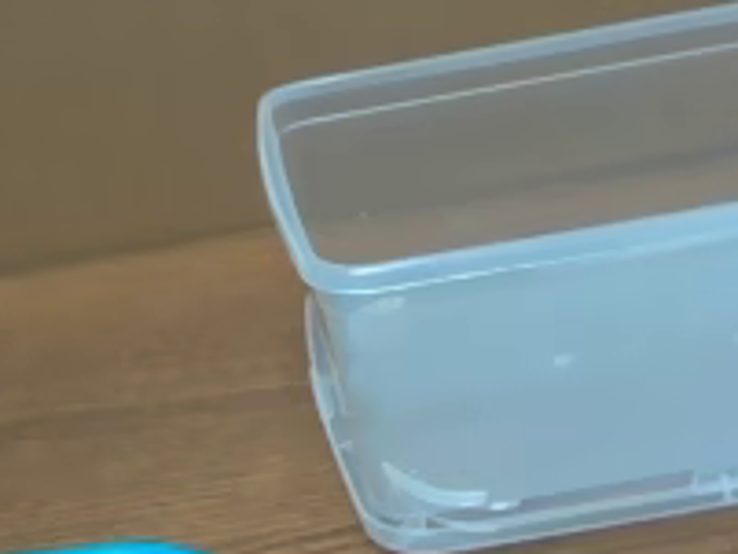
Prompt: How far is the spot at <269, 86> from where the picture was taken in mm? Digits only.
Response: 604

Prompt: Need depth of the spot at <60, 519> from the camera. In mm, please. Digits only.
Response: 423

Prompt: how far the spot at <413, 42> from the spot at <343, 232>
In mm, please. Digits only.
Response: 146

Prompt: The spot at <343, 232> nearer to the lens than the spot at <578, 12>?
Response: yep

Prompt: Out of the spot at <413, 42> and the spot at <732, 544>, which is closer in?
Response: spot at <732, 544>

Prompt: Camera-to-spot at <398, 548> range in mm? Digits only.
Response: 386

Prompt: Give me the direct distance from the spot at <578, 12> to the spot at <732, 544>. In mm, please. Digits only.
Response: 318

